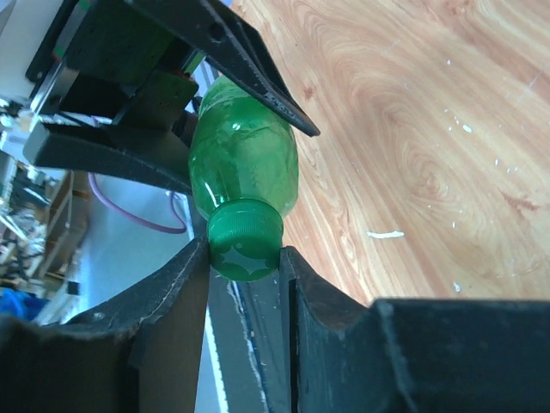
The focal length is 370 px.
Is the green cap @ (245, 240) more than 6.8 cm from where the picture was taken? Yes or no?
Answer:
yes
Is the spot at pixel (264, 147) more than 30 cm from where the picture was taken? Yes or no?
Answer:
no
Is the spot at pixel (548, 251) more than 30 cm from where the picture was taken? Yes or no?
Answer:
no
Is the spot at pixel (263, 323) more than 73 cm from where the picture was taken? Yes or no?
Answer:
no
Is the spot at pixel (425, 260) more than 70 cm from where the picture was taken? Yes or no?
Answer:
no
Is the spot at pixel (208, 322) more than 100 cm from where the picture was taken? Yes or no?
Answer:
no
